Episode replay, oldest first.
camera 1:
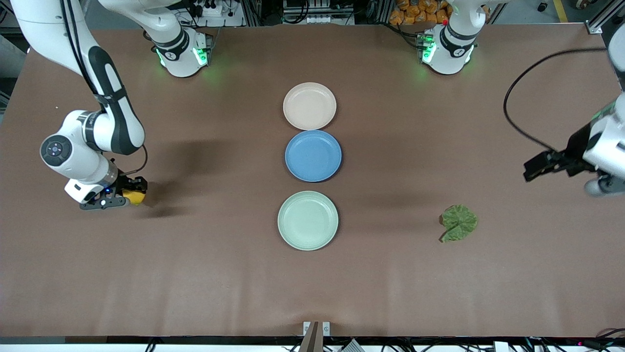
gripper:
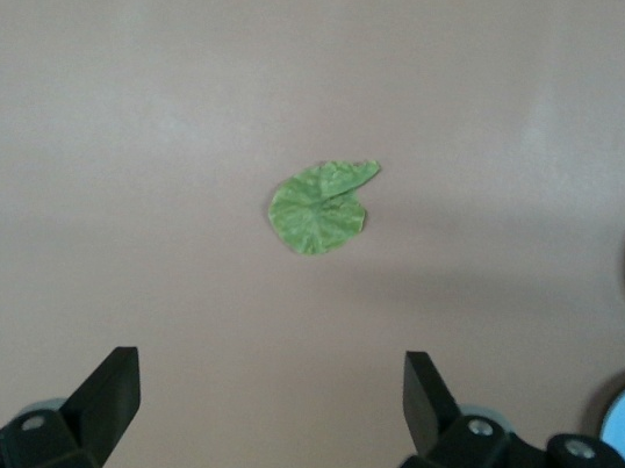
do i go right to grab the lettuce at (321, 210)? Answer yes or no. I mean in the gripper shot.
yes

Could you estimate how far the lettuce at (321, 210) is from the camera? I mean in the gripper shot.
0.562 meters

